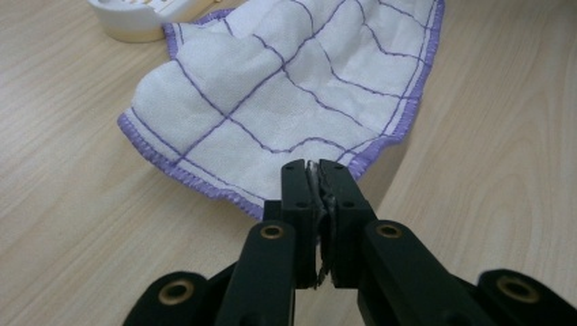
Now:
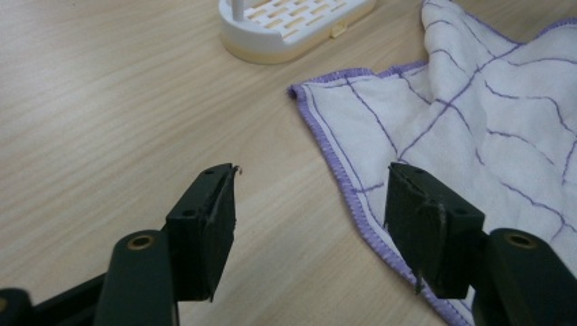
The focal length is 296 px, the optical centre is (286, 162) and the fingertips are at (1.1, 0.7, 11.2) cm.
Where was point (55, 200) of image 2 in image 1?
out of view
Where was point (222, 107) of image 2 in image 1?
[108, 91]
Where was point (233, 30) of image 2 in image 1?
[103, 13]
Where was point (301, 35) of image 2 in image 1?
[178, 5]
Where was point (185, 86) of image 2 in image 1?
[69, 78]
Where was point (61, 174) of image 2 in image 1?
out of view
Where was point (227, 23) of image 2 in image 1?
[95, 7]
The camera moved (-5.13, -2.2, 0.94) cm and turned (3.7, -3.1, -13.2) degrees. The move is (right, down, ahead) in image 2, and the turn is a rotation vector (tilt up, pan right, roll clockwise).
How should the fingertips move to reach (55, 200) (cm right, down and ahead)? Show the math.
In image 1: out of view, so can't triangulate
Depth ≈ 14.1 cm
Right of the camera ≈ -11.2 cm
Down from the camera ≈ 1.8 cm
Offset = (right, down, depth) - fingertips = (-11.2, 1.8, 14.1) - (1.1, 0.7, 11.2) = (-12.3, 1.1, 2.9) cm
Between the fingers? no
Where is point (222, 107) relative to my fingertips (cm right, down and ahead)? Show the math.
In image 1: (108, 91)
Lens distortion: small
With the camera's turn undone = (108, 91) rotated by (-3.7, 3.1, 13.2) degrees = (149, 77)
Disparity in x = 149 - 222 = -73 px
Pixels from centre = 149 - 286 = -137 px
Depth = (focal length · move right - pixels from centre · move ahead) / disparity = (296 · (-5.13) - (-137) · 0.94) / (-73) = (-1518.48 - (-128.78)) / (-73) = -1389.7 / (-73) = 19.0 cm
Right of the camera = (x - centre x) · depth / focal length = (222 - 286) · 19.0 / 296 = -4.1 cm
Down from the camera = (y - centre y) · depth / focal length = (107 - 162) · 19.0 / 296 = -3.5 cm
Offset = (right, down, depth) - fingertips = (-4.1, -3.5, 19.0) - (1.1, 0.7, 11.2) = (-5.2, -4.2, 7.8) cm
Between the fingers? no
